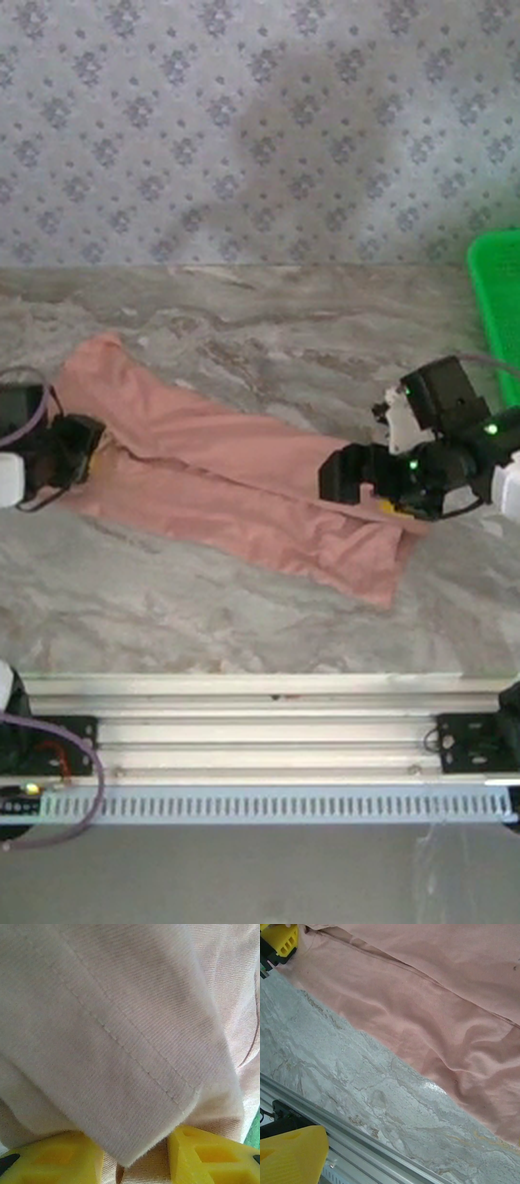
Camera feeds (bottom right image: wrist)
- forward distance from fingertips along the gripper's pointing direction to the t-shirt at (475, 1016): 13.3 centimeters.
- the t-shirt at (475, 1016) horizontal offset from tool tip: Right by 5.2 centimeters.
